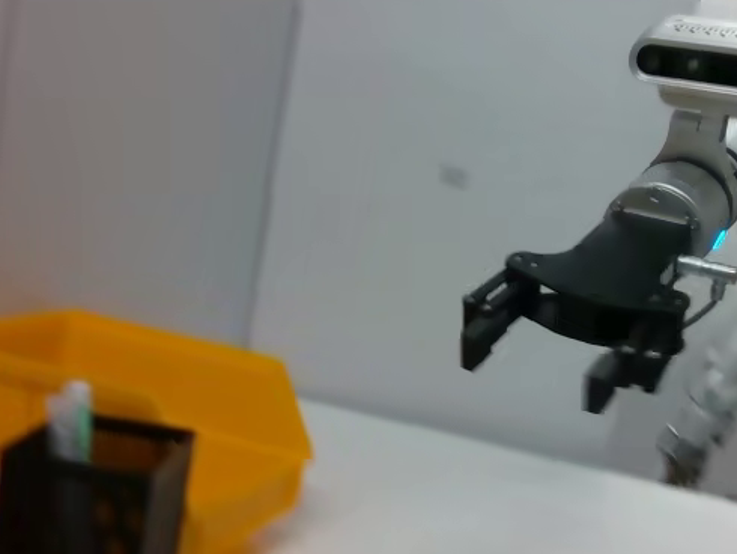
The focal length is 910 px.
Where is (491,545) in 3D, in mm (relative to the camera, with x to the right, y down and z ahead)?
(89, 194, 663)

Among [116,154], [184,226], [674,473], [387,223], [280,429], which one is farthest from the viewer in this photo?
[674,473]

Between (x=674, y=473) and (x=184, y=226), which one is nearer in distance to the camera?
(x=184, y=226)

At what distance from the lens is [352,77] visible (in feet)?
3.176

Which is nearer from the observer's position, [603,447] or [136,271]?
[136,271]

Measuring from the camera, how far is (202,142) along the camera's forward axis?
2.801 feet

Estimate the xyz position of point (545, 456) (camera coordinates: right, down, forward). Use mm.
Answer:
(184, 187, 951)

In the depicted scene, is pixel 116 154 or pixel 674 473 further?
pixel 674 473

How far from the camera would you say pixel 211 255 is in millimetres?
913

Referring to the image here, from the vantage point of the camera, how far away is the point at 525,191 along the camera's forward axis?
929 millimetres

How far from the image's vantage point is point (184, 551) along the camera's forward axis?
1.636 feet

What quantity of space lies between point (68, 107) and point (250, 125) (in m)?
0.280

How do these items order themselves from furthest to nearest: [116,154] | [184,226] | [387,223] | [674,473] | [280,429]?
[674,473]
[387,223]
[184,226]
[116,154]
[280,429]

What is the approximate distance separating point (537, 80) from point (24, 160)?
1.646 feet

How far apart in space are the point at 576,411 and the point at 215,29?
51.6 centimetres

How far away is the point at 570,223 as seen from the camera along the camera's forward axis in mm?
921

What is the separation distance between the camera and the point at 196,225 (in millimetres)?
876

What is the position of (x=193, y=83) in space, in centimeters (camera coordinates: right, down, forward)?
(-15.5, -17.2, 82.0)

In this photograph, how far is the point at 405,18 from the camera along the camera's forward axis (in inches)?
37.26

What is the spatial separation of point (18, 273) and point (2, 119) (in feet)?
0.359

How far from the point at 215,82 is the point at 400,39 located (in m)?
0.209

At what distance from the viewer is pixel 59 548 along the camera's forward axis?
0.424 m

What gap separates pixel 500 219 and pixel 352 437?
0.268 metres
